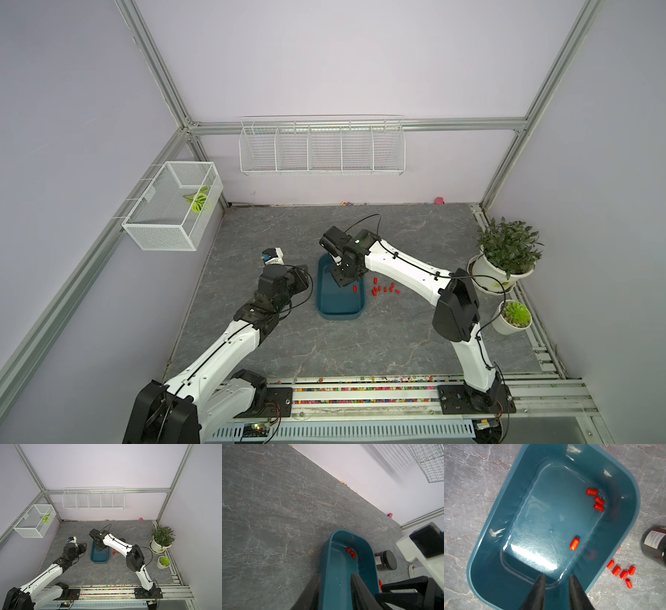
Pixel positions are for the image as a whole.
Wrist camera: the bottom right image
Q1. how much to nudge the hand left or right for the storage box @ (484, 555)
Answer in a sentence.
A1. In the left-right direction, the storage box @ (484, 555) is displaced from the claw by 11.3 centimeters left.

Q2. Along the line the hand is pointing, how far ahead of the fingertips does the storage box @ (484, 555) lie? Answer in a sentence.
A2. The forward distance from the fingertips along the tool axis to the storage box @ (484, 555) is 5.8 centimeters.

